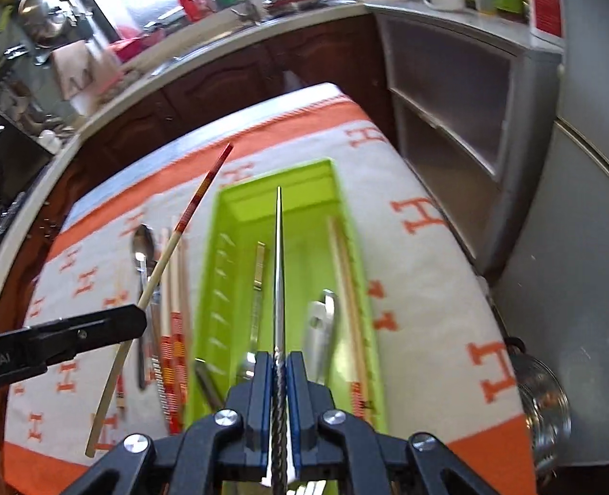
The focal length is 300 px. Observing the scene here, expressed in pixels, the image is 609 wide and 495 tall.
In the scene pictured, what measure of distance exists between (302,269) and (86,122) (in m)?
1.154

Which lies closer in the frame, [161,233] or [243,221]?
[243,221]

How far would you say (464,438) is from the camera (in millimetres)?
133

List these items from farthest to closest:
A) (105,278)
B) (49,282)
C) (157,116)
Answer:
(157,116) > (49,282) > (105,278)

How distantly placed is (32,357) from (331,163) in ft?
0.838

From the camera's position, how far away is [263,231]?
0.285 m

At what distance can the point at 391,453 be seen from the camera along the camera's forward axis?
63 mm

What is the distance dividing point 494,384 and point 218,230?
24.8 centimetres

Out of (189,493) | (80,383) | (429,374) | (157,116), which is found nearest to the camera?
(189,493)

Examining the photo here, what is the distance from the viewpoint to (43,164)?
70.3cm

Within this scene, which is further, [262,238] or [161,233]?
[161,233]

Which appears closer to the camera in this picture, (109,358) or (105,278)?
(109,358)

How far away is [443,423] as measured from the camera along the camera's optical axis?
143 millimetres

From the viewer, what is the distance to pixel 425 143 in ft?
2.849

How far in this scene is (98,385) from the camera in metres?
0.226

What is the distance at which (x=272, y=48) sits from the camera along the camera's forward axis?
77.3cm

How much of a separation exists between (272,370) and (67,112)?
1.319 metres

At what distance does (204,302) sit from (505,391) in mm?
221

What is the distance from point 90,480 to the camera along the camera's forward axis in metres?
0.037

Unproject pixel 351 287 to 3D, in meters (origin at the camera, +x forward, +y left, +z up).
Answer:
(0.216, -0.035, -0.030)

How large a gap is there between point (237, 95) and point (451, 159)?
688 millimetres

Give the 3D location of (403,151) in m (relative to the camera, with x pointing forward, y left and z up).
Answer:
(1.081, -0.395, 0.387)

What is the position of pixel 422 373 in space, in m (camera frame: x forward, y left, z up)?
(0.169, -0.080, -0.080)
